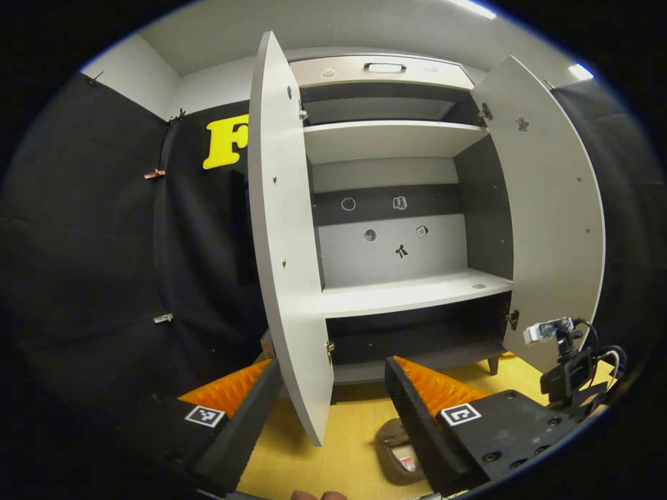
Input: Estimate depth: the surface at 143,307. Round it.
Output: Roughly 64cm from the viewpoint.
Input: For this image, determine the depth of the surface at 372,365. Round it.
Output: 50cm from the camera.
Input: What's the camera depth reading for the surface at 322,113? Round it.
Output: I'd say 64cm.
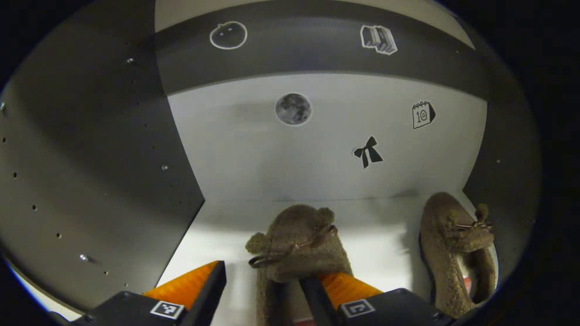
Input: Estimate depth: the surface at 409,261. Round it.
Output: Roughly 17cm from the viewpoint.
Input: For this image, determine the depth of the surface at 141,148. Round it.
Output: 15cm from the camera.
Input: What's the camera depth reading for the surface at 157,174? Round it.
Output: I'd say 18cm.
